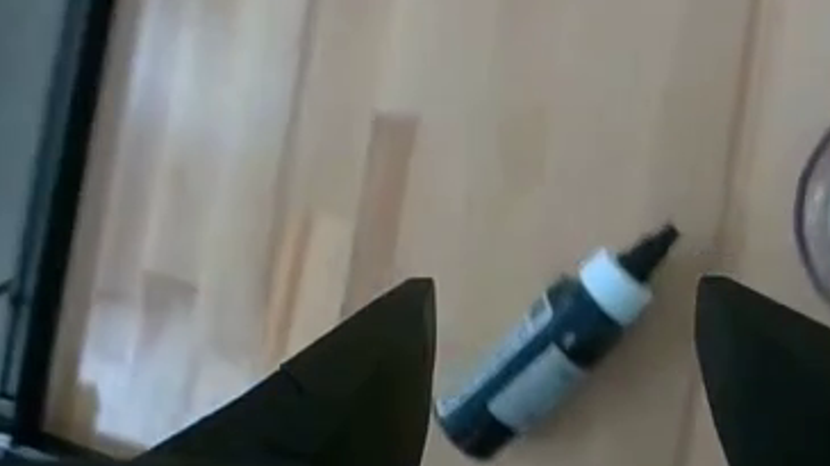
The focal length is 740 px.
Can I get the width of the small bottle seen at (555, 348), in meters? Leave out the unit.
0.031
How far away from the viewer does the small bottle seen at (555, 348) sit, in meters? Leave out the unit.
0.274
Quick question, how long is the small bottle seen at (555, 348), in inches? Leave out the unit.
4.7
